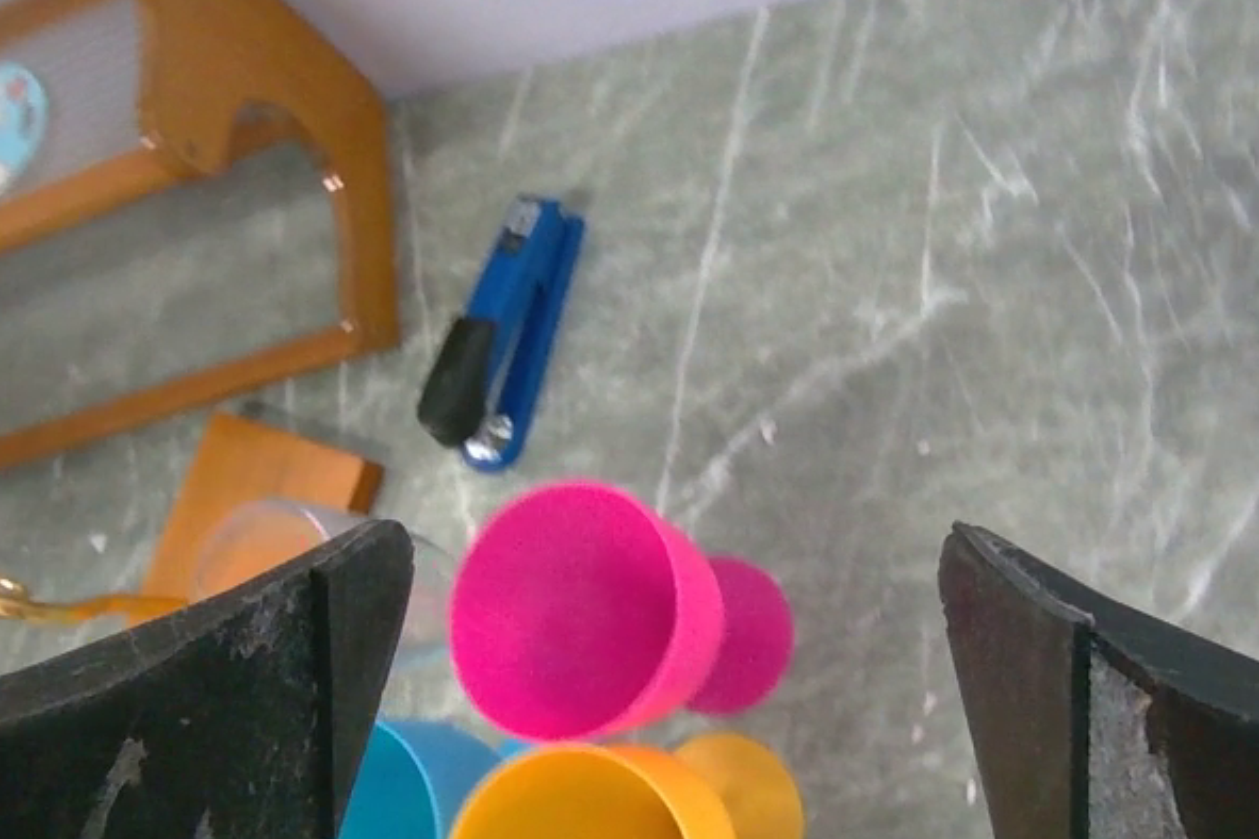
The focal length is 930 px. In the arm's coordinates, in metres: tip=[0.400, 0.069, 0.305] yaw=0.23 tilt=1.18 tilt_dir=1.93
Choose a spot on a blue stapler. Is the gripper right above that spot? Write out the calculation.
Blue stapler: at (501, 337)
Going straight down, the gripper lands at: (891, 648)
Offset right in the picture ~ -0.183 m
Offset up in the picture ~ 0.154 m
Picture right, in the arm's axes = (cos(yaw), sin(yaw)) = (cos(0.23), sin(0.23)) = (0.974, 0.228)
Picture up, in the arm's axes = (-sin(yaw), cos(yaw)) = (-0.228, 0.974)
Move = offset right * picture right + offset up * picture up = -0.183 * (0.974, 0.228) + 0.154 * (-0.228, 0.974) = (-0.213, 0.108) m
New position = tip + move = (0.400, 0.069) + (-0.213, 0.108) = (0.187, 0.177) m
Distance to move = sqrt((-0.213)**2 + 0.108**2) = 0.239 m
Lined up (within 0.02 m)? 0.239 >= 0.02, so no
